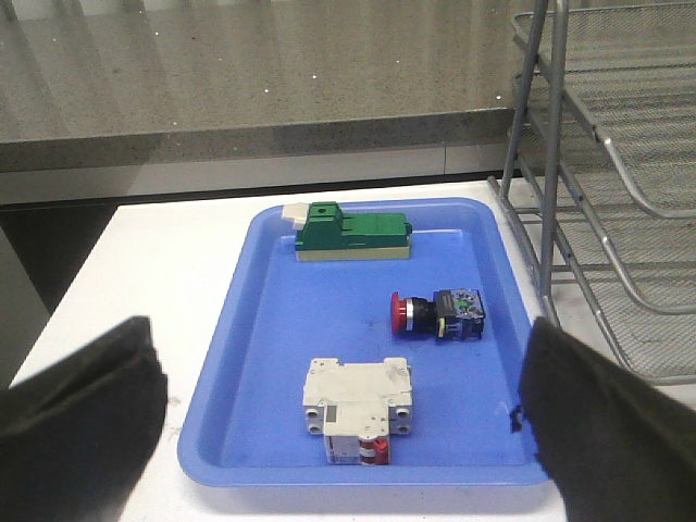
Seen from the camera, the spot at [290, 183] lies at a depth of 68.0 cm.
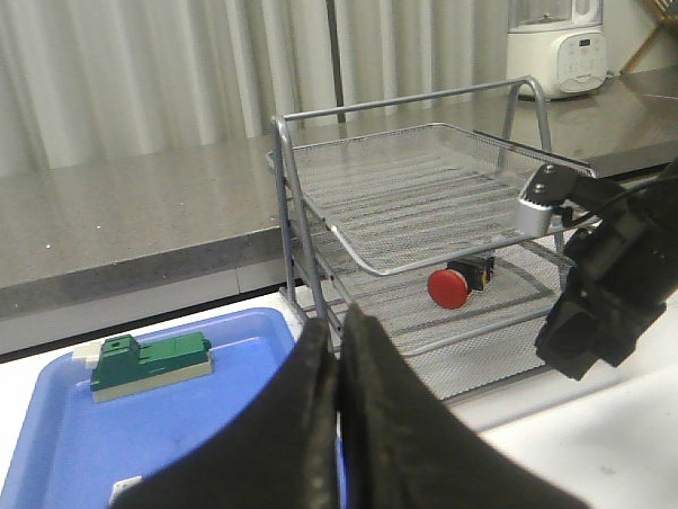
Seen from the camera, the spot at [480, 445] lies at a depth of 7.3 cm.
